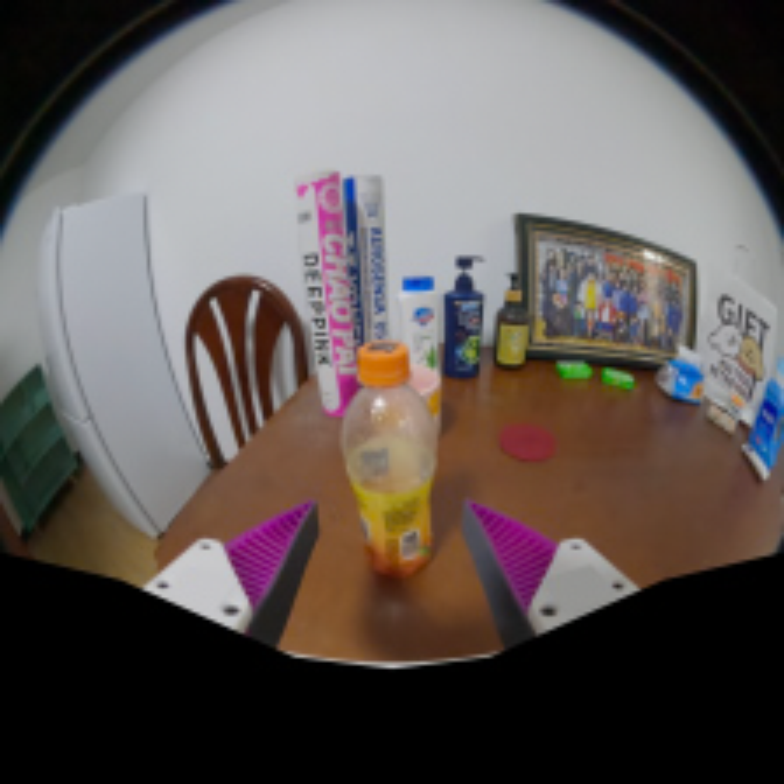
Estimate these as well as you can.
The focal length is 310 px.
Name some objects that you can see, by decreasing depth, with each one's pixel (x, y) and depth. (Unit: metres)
brown wooden chair: [250, 344]; 0.775 m
framed group photo: [593, 292]; 0.605 m
small green object: [568, 369]; 0.594 m
small green object: [610, 376]; 0.556 m
dark blue pump bottle: [463, 306]; 0.543 m
white tube with blue cap: [418, 309]; 0.527 m
pink cup: [421, 379]; 0.443 m
red round coaster: [516, 439]; 0.428 m
plastic bottle with orange cap: [390, 435]; 0.172 m

